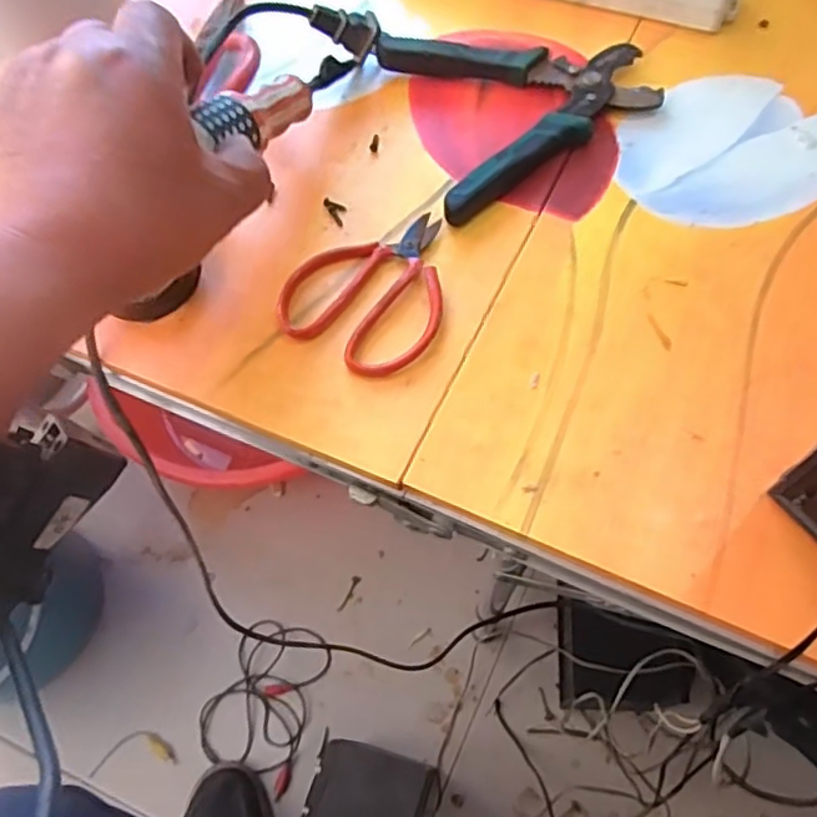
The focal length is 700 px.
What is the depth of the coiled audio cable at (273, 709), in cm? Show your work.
Edge pixels: (322, 640), (270, 794)
Actual size parallel to the image plane ~ 18.7 cm
Size in pixels = sqrt((322 - 270)**2 + (794 - 640)**2) = 163 px
Depth = focal length * actual size / size in pixels = 700 * 18.7 / 163 = 80.3 cm
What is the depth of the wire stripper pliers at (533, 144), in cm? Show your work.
Edge pixels: (444, 219), (663, 89)
Actual size parallel to the image plane ~ 15.5 cm
Size in pixels = sqrt((663 - 444)**2 + (219 - 89)**2) = 255 px
Depth = focal length * actual size / size in pixels = 700 * 15.5 / 255 = 42.5 cm
